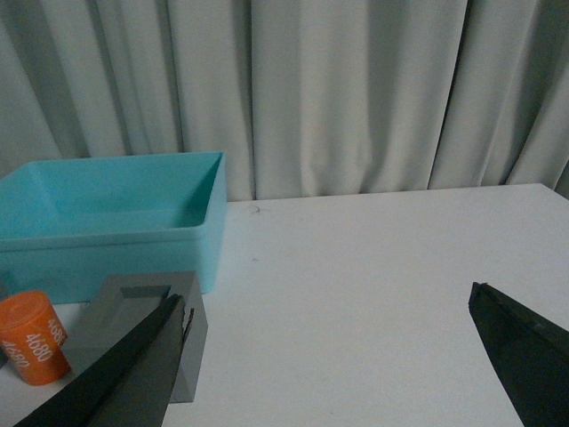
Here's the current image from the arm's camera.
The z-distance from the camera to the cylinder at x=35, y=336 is 0.308 meters.
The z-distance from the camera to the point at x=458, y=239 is 0.522 meters.
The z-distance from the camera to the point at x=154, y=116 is 0.544 meters.
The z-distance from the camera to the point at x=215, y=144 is 0.583 meters.
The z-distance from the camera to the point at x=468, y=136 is 0.597 meters.
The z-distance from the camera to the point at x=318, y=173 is 0.639 meters.
